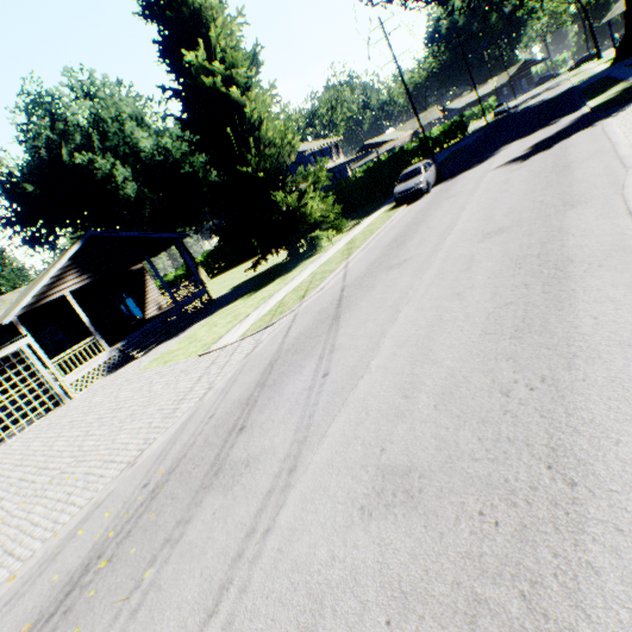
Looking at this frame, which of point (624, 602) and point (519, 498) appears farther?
point (519, 498)

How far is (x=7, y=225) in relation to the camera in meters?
34.2

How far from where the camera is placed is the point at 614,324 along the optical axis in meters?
4.67

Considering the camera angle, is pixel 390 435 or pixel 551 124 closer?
pixel 390 435

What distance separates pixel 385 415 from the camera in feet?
17.0

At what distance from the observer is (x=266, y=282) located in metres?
21.5

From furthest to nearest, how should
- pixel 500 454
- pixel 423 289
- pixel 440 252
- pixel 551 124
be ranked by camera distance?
1. pixel 551 124
2. pixel 440 252
3. pixel 423 289
4. pixel 500 454

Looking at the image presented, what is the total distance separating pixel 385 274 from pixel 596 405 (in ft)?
26.0

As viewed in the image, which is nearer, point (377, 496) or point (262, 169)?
point (377, 496)

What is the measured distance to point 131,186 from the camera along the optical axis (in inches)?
1213

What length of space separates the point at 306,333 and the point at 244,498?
5.26 meters

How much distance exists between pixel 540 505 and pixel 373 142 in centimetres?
7666

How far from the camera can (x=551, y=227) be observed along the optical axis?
27.5 feet

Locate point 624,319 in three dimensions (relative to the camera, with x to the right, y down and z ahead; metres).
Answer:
(3.71, 0.05, 4.67)

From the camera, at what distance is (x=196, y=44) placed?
1982cm

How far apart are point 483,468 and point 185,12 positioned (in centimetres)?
2363

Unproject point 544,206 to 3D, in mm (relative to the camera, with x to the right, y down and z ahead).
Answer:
(5817, -2785, 9851)

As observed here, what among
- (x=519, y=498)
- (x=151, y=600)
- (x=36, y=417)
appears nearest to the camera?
(x=519, y=498)

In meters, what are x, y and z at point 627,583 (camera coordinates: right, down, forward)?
(1.97, 1.70, 2.44)

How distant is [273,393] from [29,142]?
34.6 m

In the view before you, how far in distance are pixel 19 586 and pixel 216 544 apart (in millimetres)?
3751

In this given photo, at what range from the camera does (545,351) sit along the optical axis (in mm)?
4813

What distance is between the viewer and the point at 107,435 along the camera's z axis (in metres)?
10.3
